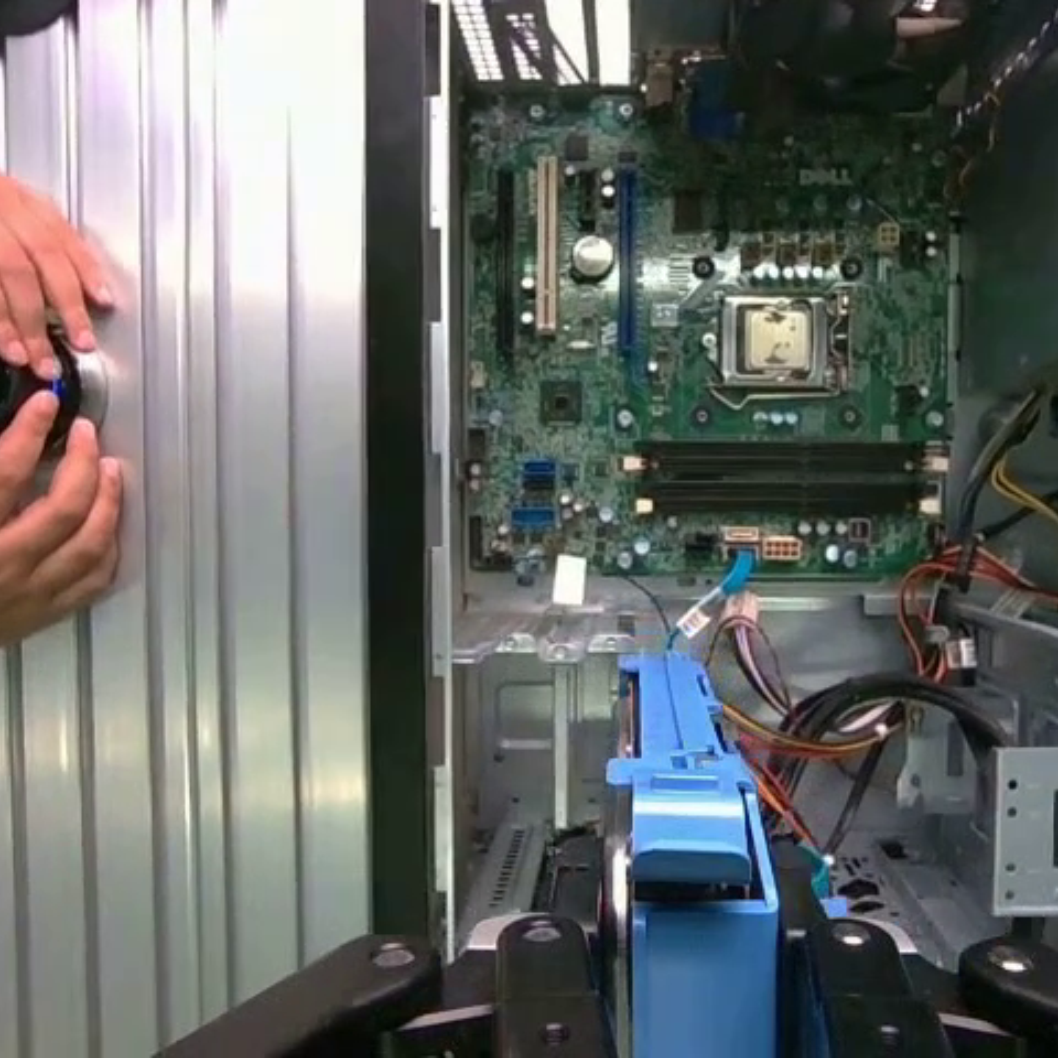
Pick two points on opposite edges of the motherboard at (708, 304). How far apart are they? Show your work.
Actual size ≈ 22.6 cm
Endpoints: (705, 574), (711, 129)
Apparent size = √((711 − 705)² + (574 − 129)²) = 445 px
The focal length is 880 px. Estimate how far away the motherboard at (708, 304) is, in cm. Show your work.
Depth = focal length × actual size / apparent size = 880 × 22.6 / 445 = 44.7 cm
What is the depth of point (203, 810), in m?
0.474
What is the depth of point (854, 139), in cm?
43.7
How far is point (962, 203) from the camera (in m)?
0.442
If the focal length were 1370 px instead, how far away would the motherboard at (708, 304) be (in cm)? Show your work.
Depth = focal length × actual size / apparent size = 1370 × 22.6 / 445 = 69.6 cm
